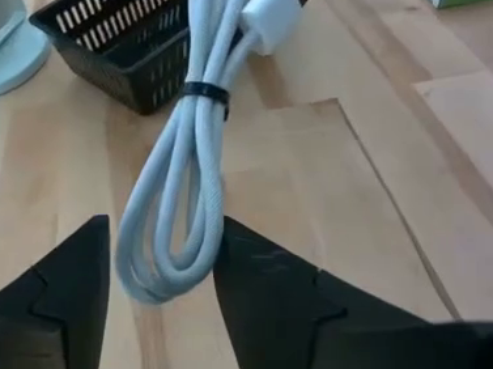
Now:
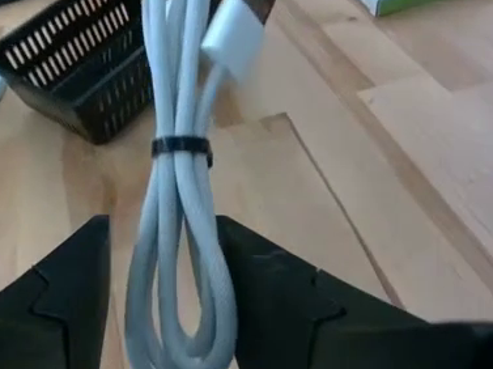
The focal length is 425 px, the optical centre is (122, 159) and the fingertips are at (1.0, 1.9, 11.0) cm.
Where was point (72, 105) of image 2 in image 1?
[124, 71]
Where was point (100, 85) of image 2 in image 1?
[154, 54]
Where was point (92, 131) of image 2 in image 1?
[139, 100]
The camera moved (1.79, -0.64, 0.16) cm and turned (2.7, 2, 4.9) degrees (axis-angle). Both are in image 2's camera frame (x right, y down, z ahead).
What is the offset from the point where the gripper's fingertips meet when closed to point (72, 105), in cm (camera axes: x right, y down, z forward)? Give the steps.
Same point in image 1: (124, 71)
Lens distortion: small
Without the rotation = (124, 71) rotated by (-2.7, -2, -4.9) degrees = (103, 92)
Shift in x = 103 − 72 = 31 px
Pixels from centre = 103 − 122 = -19 px
Depth = (focal length × move right − pixels from centre × move ahead) ÷ shift = (425 × 1.79 − (-19) × 0.16) ÷ 31 = (760.75 − (-3.04)) ÷ 31 = 763.79 ÷ 31 = 24.6 cm
Right of the camera = (x − centre x) × depth ÷ focal length = (72 − 122) × 24.6 ÷ 425 = -2.9 cm
Down from the camera = (y − centre y) × depth ÷ focal length = (105 − 159) × 24.6 ÷ 425 = -3.1 cm
From the fingertips = (right, down, depth) − fingertips = (-2.9, -3.1, 24.6) − (1.0, 1.9, 11.0) = (-3.9, -5.0, 13.6) cm
If I closed now, would that point be between the fingertips? no
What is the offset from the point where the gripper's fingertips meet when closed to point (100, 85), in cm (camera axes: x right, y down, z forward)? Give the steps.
Same point in image 1: (154, 54)
Lens distortion: small
Without the rotation = (154, 54) rotated by (-2.7, -2, -4.9) degrees = (131, 73)
Shift in x = 131 − 100 = 31 px
Pixels from centre = 131 − 122 = 9 px
Depth = (focal length × move right − pixels from centre × move ahead) ÷ shift = (425 × 1.79 − 9 × 0.16) ÷ 31 = (760.75 − 1.44) ÷ 31 = 759.31 ÷ 31 = 24.5 cm
Right of the camera = (x − centre x) × depth ÷ focal length = (100 − 122) × 24.5 ÷ 425 = -1.3 cm
Down from the camera = (y − centre y) × depth ÷ focal length = (85 − 159) × 24.5 ÷ 425 = -4.3 cm
From the fingertips = (right, down, depth) − fingertips = (-1.3, -4.3, 24.5) − (1.0, 1.9, 11.0) = (-2.3, -6.2, 13.5) cm
If I closed now, would that point be between the fingertips? no
